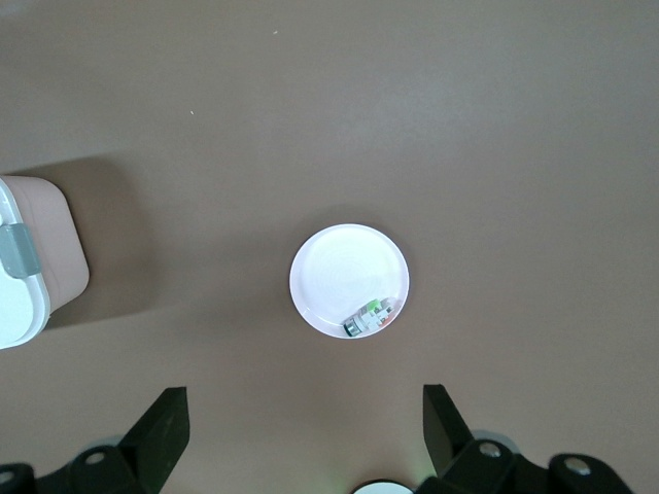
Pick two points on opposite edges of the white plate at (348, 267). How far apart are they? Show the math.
Actual span ~ 18.4 cm
Edge pixels: (289, 281), (408, 281)
Apparent span = 408 - 289 = 119 px
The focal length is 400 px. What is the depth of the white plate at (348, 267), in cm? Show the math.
Distance = focal length * actual span / apparent span = 400 * 18.4 / 119 = 61.8 cm
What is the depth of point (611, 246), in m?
0.61
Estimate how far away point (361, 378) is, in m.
0.67
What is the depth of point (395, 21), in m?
0.56
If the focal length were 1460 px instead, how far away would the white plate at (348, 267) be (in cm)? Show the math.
Distance = focal length * actual span / apparent span = 1460 * 18.4 / 119 = 225.7 cm
